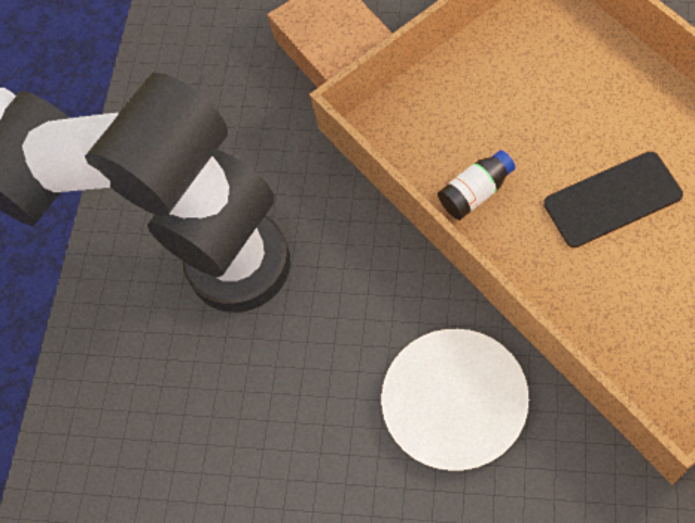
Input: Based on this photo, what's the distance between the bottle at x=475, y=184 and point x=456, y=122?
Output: 4.8 inches.
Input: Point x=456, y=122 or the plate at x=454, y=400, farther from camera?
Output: Point x=456, y=122.
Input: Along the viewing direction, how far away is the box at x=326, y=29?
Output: 47.3 inches.
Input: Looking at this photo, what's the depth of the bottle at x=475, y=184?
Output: 42.8 inches.
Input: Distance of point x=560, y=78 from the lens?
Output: 46.7 inches.
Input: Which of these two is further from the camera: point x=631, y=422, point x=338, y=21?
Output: Point x=338, y=21.
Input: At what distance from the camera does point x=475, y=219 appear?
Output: 43.8 inches.
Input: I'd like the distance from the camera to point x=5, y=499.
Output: 40.9 inches.
